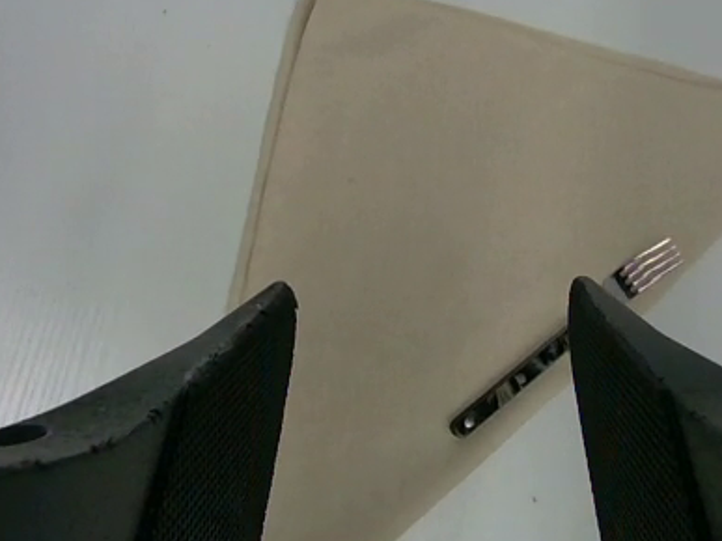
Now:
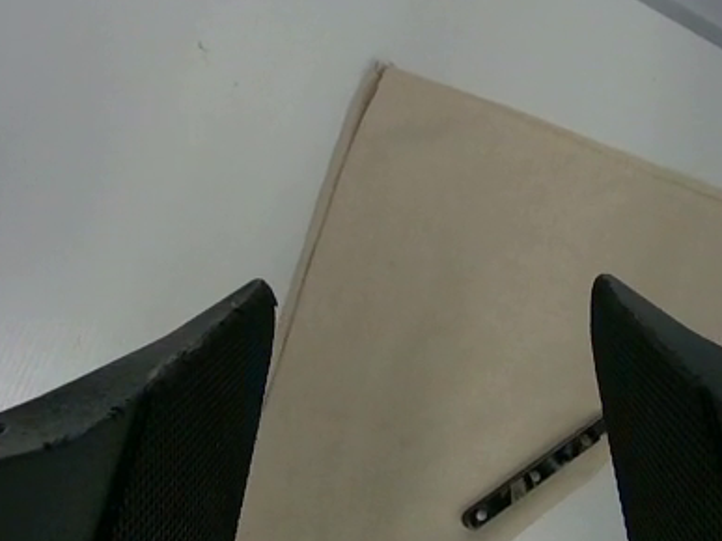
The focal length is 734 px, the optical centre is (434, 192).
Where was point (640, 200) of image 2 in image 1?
[607, 90]
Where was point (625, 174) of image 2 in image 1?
[589, 64]
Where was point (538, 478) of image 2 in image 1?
[524, 380]
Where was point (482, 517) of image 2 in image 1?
[470, 424]
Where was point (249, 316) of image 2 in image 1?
on the gripper
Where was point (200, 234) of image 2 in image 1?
[145, 171]
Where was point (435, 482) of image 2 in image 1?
[419, 394]
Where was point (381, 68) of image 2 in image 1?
out of view
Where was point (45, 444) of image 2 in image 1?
on the gripper
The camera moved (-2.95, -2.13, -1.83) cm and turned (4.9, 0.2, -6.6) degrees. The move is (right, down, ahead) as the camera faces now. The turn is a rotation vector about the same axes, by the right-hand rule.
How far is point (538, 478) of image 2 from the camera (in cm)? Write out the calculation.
Match in image 1: (524, 380)
Lens distortion: small
Corrected for the turn = (524, 380) rotated by (-4.9, -0.2, 6.6) degrees = (497, 458)
Disparity in x = 497 - 538 = -41 px
Pixels from centre = 497 - 434 = 63 px
Depth = (focal length × move right - pixels from centre × move ahead) / disparity = (734 × (-2.95) - 63 × (-1.83)) / (-41) = (-2165.3 - (-115.29)) / (-41) = -2050.01 / (-41) = 50.0 cm
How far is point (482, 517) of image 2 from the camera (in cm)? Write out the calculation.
Match in image 1: (470, 424)
Lens distortion: small
Corrected for the turn = (470, 424) rotated by (-4.9, -0.2, 6.6) degrees = (437, 498)
Disparity in x = 437 - 482 = -45 px
Pixels from centre = 437 - 434 = 3 px
Depth = (focal length × move right - pixels from centre × move ahead) / disparity = (734 × (-2.95) - 3 × (-1.83)) / (-45) = (-2165.3 - (-5.49)) / (-45) = -2159.81 / (-45) = 48.0 cm
